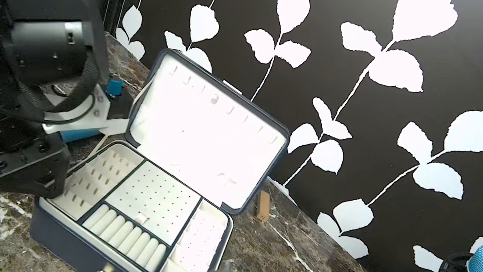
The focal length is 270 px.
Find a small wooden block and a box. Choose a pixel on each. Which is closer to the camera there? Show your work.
Small wooden block: at (262, 213), depth ≈ 57.4 cm
Box: at (137, 225), depth ≈ 33.1 cm
Compare the depths: 33.1 < 57.4
Closer to the camera: box
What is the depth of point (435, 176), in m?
0.544
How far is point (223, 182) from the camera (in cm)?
41.3
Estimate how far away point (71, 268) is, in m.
0.337
